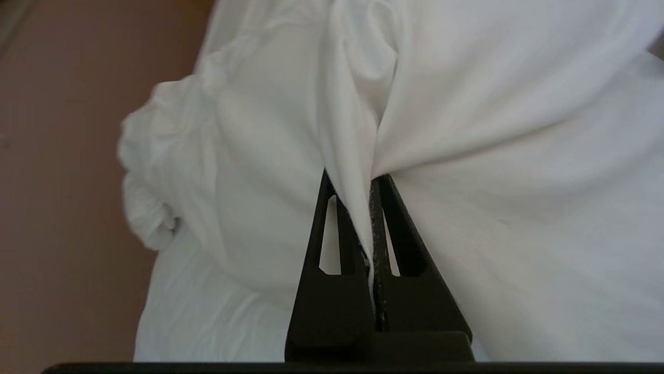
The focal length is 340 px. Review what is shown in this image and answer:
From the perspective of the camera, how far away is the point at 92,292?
1.461 m

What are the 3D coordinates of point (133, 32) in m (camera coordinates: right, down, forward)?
(-1.129, -0.889, 1.892)

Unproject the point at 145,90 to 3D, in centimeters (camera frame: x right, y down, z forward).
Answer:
(-100.9, -53.6, 180.7)

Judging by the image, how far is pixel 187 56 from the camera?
2.147m

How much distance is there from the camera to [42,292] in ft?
4.356

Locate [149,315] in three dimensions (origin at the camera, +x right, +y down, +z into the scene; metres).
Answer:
(-0.463, 0.316, 0.847)

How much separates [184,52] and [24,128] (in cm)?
102.1

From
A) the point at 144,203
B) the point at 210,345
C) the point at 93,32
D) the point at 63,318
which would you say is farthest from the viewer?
the point at 93,32

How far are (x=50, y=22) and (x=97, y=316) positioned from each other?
4.514 ft

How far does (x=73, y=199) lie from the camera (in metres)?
1.484

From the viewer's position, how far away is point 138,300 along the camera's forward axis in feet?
5.131

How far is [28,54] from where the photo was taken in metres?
1.477

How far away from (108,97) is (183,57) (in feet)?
1.960

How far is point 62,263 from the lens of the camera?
55.13 inches

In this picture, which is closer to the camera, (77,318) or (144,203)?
(144,203)

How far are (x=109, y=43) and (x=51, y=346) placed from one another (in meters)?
1.461

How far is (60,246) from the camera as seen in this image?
1410 millimetres

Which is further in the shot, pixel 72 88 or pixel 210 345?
pixel 72 88

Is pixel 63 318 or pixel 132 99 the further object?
pixel 132 99

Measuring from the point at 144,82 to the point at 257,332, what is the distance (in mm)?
1791

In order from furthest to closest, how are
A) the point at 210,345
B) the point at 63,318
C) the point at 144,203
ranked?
the point at 63,318
the point at 144,203
the point at 210,345

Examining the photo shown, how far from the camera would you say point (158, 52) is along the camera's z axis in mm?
1996

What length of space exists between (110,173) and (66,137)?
231 millimetres
